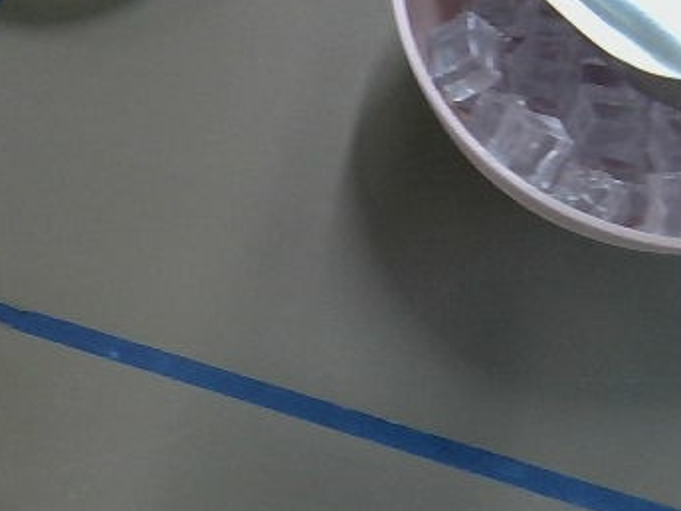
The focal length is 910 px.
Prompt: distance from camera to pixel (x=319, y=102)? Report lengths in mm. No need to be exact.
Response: 399 millimeters, roughly.

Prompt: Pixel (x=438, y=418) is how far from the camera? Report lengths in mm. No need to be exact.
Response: Approximately 367 millimeters.

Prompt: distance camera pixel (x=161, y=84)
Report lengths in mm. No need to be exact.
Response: That's 406 millimeters.

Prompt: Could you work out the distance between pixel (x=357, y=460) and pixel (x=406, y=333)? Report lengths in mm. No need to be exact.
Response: My estimate is 54 millimeters.

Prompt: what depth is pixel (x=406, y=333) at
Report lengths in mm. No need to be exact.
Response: About 375 millimeters.

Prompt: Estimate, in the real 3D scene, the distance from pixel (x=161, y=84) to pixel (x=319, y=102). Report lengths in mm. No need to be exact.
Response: Looks like 72 millimeters.

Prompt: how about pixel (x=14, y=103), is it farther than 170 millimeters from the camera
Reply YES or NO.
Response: YES.

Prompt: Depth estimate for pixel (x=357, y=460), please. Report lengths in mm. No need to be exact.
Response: Somewhere near 366 millimeters.

